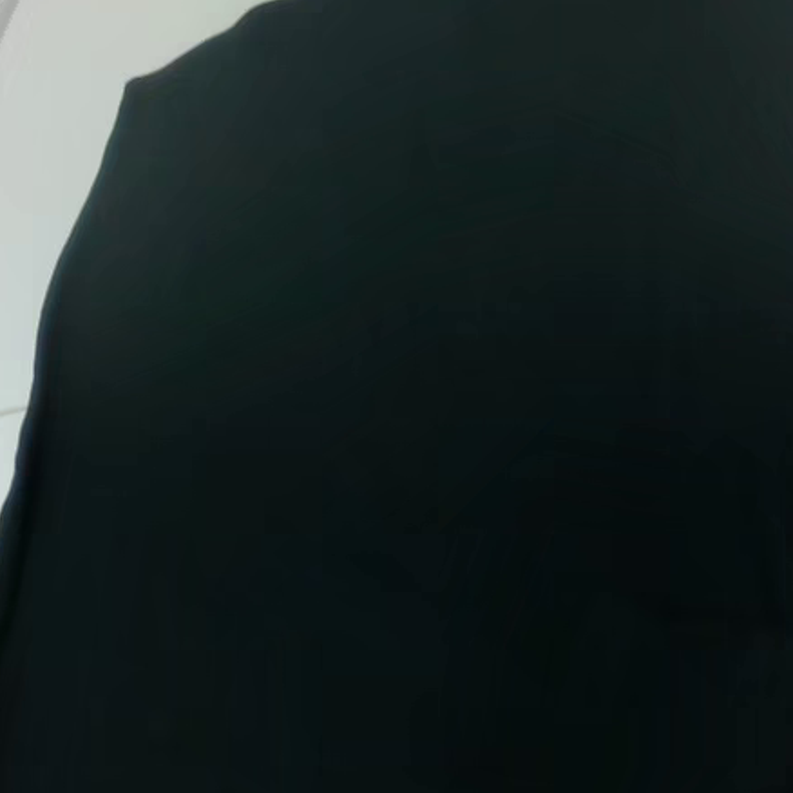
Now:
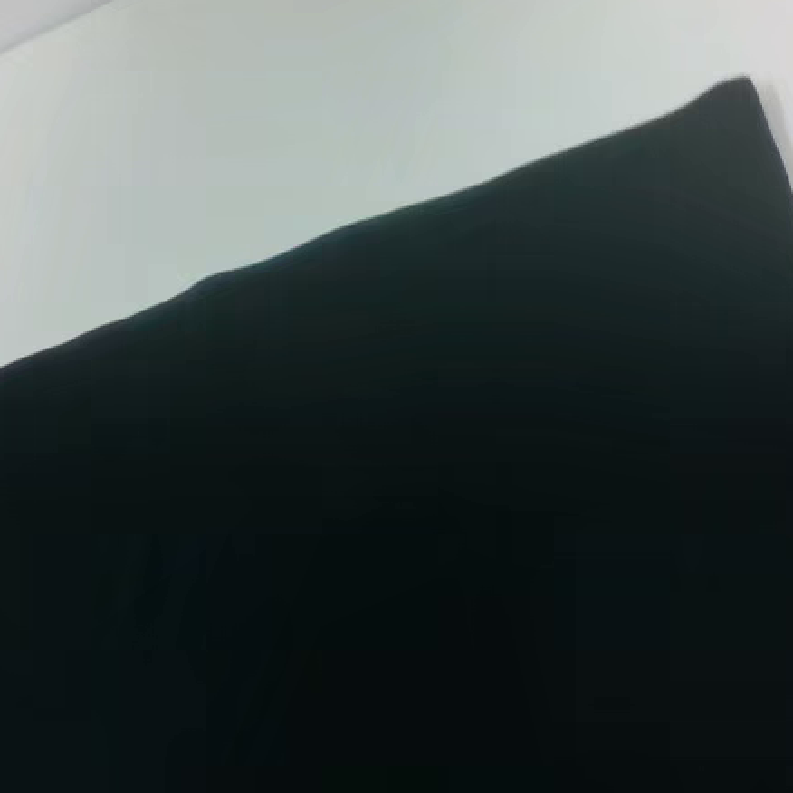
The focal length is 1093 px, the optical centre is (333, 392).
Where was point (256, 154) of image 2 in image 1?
out of view
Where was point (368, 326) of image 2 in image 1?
[585, 50]
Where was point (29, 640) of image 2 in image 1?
[312, 334]
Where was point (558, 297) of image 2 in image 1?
[762, 9]
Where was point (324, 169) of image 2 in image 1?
out of view
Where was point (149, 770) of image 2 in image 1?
[410, 423]
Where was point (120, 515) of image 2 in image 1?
[375, 233]
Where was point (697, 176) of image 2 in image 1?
out of view
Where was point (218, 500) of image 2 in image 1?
[454, 217]
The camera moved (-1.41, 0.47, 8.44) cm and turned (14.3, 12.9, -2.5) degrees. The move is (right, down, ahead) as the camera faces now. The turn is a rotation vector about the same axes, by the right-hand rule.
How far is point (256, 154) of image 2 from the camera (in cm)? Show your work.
Same point in image 1: out of view, so can't triangulate
Depth ≈ 58.9 cm
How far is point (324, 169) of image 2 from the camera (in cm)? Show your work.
Same point in image 1: out of view, so can't triangulate
Depth ≈ 54.4 cm
